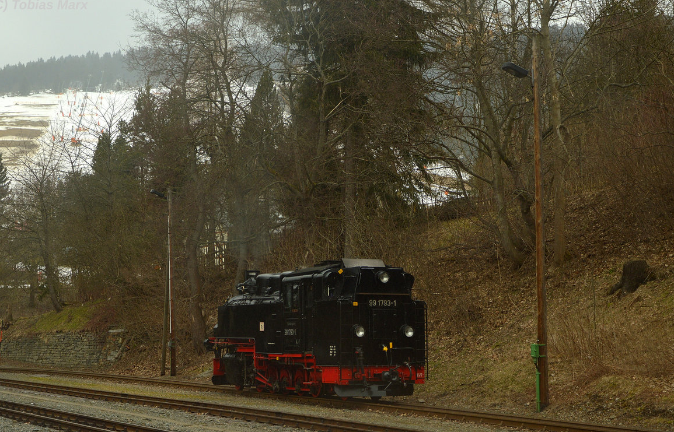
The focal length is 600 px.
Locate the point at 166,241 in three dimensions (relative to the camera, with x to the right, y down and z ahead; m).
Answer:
(-9.23, 1.39, 32.66)

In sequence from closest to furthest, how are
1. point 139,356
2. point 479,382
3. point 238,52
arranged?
point 479,382
point 238,52
point 139,356

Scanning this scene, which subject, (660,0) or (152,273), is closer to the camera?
(660,0)

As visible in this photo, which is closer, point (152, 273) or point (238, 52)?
point (238, 52)

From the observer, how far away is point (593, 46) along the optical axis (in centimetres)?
2437

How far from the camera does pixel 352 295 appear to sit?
13708 mm

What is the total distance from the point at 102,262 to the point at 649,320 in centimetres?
2988

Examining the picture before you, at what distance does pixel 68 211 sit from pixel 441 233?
83.9 ft

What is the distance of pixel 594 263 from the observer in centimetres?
1909

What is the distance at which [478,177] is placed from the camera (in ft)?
66.0

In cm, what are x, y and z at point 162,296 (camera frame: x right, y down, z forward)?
(-936, 432, 3234)

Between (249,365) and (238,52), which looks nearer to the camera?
(249,365)

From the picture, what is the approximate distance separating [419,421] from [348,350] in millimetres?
2396

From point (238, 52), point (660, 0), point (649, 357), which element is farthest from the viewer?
point (238, 52)

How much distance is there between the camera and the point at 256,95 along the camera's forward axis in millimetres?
26661

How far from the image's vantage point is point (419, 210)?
25.4 m

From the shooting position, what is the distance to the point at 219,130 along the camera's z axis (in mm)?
26278

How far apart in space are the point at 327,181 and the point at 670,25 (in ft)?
45.7

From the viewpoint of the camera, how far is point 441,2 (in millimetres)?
20401

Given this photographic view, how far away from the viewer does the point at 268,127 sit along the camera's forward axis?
25.6 meters

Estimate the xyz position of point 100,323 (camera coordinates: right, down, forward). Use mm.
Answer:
(-13610, 6216, 34703)

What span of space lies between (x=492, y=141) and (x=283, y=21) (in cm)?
1078

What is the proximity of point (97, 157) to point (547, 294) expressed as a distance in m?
32.7
